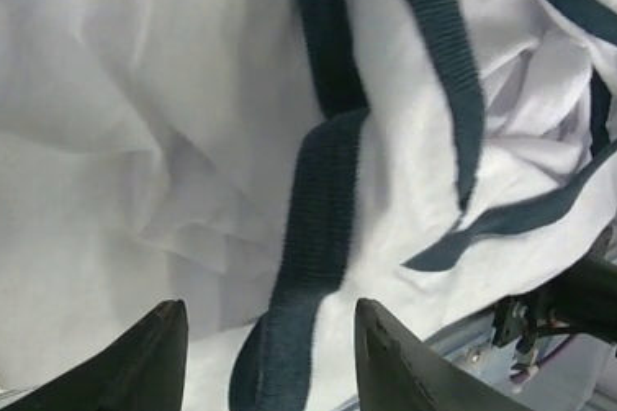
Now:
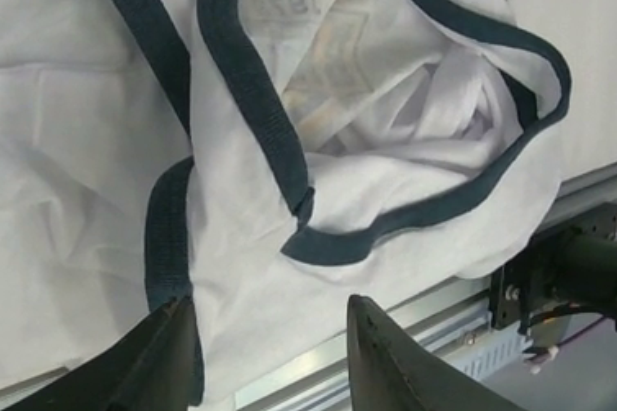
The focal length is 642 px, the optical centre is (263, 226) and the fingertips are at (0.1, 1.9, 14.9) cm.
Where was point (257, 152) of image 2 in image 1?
[445, 120]
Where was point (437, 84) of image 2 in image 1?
[535, 74]
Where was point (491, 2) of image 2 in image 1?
out of view
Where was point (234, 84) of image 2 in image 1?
[427, 23]
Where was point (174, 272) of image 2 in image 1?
[328, 269]
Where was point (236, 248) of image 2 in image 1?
[398, 244]
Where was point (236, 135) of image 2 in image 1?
[426, 92]
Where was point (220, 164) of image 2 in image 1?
[407, 129]
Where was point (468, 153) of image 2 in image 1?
[560, 156]
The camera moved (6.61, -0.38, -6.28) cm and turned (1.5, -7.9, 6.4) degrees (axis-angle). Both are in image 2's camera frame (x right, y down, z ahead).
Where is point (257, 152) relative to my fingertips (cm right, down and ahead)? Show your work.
In image 1: (445, 120)
Lens distortion: small
Without the rotation = (445, 120) rotated by (-1.5, 7.9, -6.4) degrees = (531, 107)
Shift in x = 531 − 257 = 274 px
Pixels from centre = 531 − 263 = 268 px
Depth = (focal length × move right − pixels from centre × move ahead) ÷ shift = (642 × 6.61 − 268 × (-6.28)) ÷ 274 = (4243.62 − (-1683.04)) ÷ 274 = 5926.66 ÷ 274 = 21.6 cm
Right of the camera = (x − centre x) × depth ÷ focal length = (257 − 263) × 21.6 ÷ 642 = -0.2 cm
Down from the camera = (y − centre y) × depth ÷ focal length = (152 − 226) × 21.6 ÷ 642 = -2.5 cm
From the fingertips = (right, down, depth) − fingertips = (-0.2, -2.5, 21.6) − (0.1, 1.9, 14.9) = (-0.3, -4.4, 6.7) cm
Is that point where the fingertips would close? no
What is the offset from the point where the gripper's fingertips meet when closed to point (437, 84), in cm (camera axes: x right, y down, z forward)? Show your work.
In image 1: (535, 74)
Lens distortion: small
Without the rotation = (535, 74) rotated by (-1.5, 7.9, -6.4) degrees = (625, 45)
Shift in x = 625 − 437 = 188 px
Pixels from centre = 625 − 263 = 362 px
Depth = (focal length × move right − pixels from centre × move ahead) ÷ shift = (642 × 6.61 − 362 × (-6.28)) ÷ 188 = (4243.62 − (-2273.36)) ÷ 188 = 6516.98 ÷ 188 = 34.7 cm
Right of the camera = (x − centre x) × depth ÷ focal length = (437 − 263) × 34.7 ÷ 642 = 9.4 cm
Down from the camera = (y − centre y) × depth ÷ focal length = (84 − 226) × 34.7 ÷ 642 = -7.7 cm
From the fingertips = (right, down, depth) − fingertips = (9.4, -7.7, 34.7) − (0.1, 1.9, 14.9) = (9.3, -9.6, 19.8) cm
Is that point where the fingertips would close? no
